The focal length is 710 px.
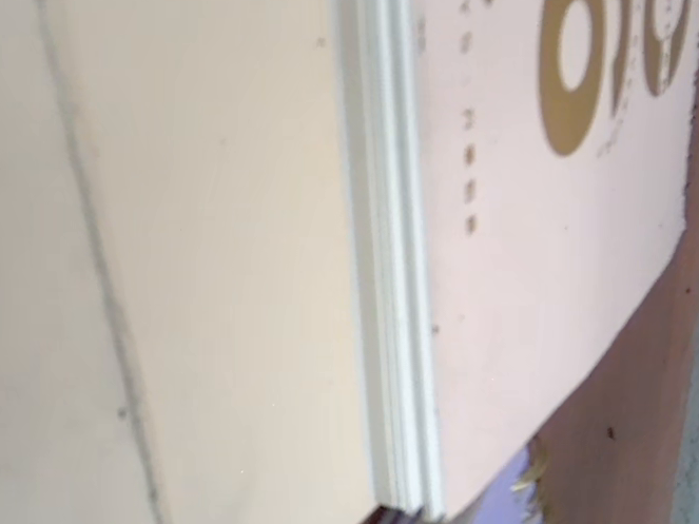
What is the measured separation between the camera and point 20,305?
58mm

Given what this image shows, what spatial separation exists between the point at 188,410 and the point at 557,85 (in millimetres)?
91

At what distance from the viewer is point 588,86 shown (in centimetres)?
15.1

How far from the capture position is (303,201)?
8.9cm

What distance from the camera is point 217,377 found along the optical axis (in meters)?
0.081

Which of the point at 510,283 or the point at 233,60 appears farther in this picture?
the point at 510,283

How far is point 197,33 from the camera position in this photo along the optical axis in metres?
0.072

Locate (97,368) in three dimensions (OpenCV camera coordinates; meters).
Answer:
(-0.025, 0.010, 0.066)

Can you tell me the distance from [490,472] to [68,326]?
9.1 centimetres

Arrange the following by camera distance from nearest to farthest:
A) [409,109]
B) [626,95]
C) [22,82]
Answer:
[22,82] → [409,109] → [626,95]

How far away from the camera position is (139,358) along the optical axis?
7.0 centimetres

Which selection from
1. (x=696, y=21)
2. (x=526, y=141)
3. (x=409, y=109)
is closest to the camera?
(x=409, y=109)

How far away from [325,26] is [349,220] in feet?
0.075

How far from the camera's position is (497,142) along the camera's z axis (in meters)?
0.120

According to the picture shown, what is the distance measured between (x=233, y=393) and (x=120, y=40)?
39mm

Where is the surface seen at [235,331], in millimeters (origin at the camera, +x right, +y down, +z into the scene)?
(-14, 8, 83)

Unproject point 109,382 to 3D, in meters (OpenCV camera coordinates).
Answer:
(-0.024, 0.011, 0.067)

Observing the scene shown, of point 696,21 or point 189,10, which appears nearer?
point 189,10

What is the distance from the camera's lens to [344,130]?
94mm

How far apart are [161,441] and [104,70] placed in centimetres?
3.6

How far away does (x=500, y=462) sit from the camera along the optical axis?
0.135m

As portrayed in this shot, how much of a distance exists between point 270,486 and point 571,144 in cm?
8.8
